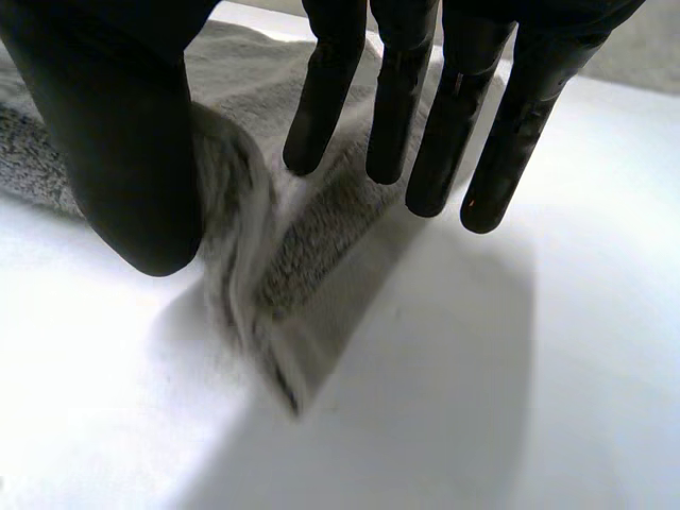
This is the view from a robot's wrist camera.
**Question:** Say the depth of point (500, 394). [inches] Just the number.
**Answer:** 4.9

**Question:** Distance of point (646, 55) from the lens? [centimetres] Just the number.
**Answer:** 51.0

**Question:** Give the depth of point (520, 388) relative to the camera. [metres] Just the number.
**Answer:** 0.127

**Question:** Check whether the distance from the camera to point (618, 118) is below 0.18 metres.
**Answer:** No

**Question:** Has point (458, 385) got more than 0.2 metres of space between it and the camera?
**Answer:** No

